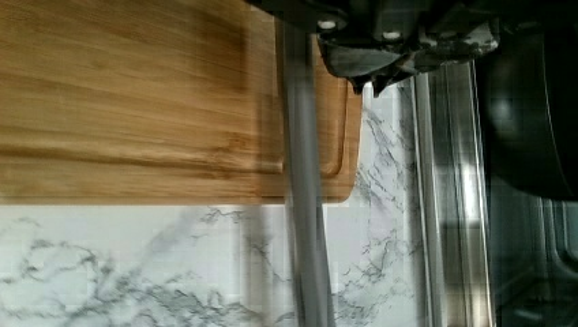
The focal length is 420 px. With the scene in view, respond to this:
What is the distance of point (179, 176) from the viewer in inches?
6.66

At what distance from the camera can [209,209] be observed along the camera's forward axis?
201 millimetres

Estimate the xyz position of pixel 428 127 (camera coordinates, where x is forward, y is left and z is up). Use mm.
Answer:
(333, -105, 25)

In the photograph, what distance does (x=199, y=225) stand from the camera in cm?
19.6

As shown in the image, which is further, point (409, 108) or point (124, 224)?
point (409, 108)

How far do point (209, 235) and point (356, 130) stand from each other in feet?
0.368

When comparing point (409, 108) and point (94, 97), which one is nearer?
point (94, 97)

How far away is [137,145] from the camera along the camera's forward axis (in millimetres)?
157

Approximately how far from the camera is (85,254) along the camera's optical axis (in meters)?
0.159

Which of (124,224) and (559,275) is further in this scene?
(559,275)

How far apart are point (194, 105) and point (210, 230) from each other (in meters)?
0.062

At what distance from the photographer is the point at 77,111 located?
0.470ft

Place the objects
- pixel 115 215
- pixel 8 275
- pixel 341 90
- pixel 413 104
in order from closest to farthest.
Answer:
pixel 8 275 → pixel 115 215 → pixel 341 90 → pixel 413 104

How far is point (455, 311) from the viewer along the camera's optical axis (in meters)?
0.319

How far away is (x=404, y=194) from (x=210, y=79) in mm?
206

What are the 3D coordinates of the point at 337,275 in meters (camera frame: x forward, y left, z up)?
(0.267, -0.027, -0.074)

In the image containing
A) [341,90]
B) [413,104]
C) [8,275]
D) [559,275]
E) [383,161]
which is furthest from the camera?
[559,275]

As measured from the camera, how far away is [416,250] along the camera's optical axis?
342 mm

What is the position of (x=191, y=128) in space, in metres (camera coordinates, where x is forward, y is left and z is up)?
(0.175, 0.043, 0.013)

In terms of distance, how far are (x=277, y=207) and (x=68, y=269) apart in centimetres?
10.8

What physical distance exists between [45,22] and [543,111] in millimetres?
294

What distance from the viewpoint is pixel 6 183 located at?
0.417 ft
